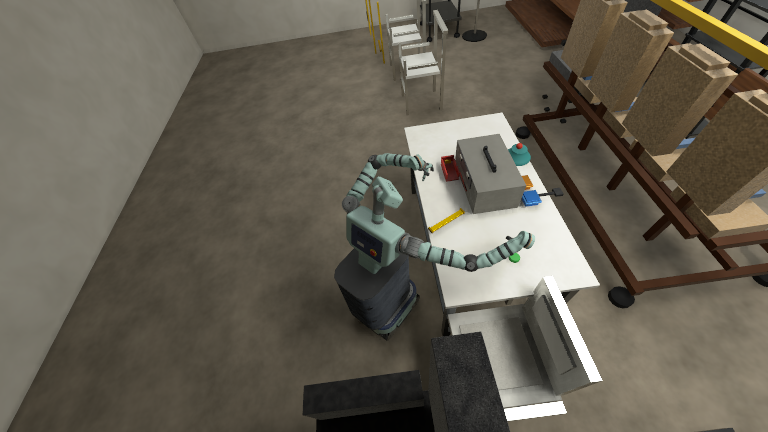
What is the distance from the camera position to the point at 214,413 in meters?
2.219

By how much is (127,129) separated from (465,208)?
4210 mm

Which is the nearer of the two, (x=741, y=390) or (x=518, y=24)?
(x=741, y=390)

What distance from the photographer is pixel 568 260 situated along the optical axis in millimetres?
1796

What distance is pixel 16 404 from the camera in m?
2.373

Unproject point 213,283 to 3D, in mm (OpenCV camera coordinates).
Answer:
(-1572, 622, 2856)

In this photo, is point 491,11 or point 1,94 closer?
point 1,94

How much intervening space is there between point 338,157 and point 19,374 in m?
3.270

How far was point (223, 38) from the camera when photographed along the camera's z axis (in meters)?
5.674

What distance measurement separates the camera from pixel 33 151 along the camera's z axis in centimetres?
274.7

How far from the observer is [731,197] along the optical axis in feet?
5.342

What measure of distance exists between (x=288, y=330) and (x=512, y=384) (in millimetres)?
1699

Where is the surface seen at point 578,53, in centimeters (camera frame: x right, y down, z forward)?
(164.9, -137.8, 262.7)

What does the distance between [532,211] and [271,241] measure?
2.350m

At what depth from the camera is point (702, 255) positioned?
2.523m

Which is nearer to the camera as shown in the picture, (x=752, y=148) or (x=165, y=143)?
(x=752, y=148)

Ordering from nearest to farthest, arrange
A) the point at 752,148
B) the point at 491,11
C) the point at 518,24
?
1. the point at 752,148
2. the point at 518,24
3. the point at 491,11

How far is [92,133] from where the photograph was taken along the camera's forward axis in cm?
333.9

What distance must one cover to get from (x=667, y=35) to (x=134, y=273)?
183.05 inches

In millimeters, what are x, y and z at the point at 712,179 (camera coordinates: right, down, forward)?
(1803, -200, 1701)

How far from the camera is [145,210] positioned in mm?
3517

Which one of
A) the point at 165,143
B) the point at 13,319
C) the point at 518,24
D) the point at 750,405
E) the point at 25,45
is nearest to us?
the point at 750,405

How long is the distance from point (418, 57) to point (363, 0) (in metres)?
2.532
